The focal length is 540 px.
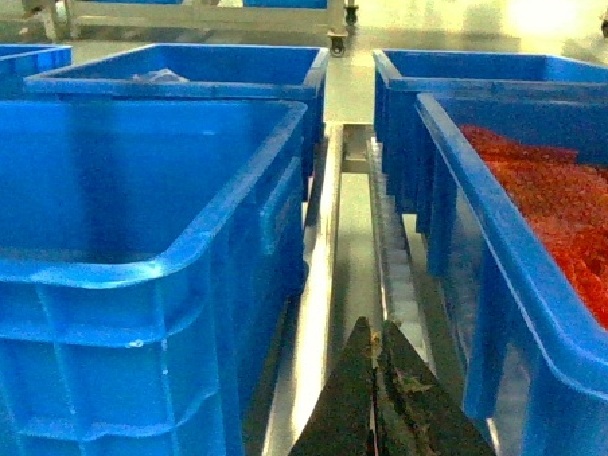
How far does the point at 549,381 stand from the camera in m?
0.203

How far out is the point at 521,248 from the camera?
237 mm

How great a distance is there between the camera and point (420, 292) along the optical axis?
0.550 meters

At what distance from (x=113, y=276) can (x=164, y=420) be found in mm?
75

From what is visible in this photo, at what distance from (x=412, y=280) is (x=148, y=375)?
1.266 feet

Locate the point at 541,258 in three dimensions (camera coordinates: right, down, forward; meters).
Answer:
(0.101, 0.013, 0.227)

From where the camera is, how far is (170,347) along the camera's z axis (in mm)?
207

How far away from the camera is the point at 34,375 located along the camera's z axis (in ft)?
0.704

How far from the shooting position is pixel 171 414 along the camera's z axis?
0.224 meters

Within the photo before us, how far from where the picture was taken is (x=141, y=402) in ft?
0.724

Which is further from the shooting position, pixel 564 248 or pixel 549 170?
pixel 549 170

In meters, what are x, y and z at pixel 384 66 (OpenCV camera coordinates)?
(0.122, -0.248, 0.812)

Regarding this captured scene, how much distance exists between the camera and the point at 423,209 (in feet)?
1.995

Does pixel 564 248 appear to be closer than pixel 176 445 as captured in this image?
No

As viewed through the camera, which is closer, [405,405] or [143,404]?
[405,405]

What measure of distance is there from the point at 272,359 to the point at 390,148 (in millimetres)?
399

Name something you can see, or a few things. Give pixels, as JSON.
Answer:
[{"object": "pale glossy floor", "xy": [482, 16]}, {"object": "blue crate", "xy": [522, 320]}]

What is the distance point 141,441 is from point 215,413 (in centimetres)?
4.0
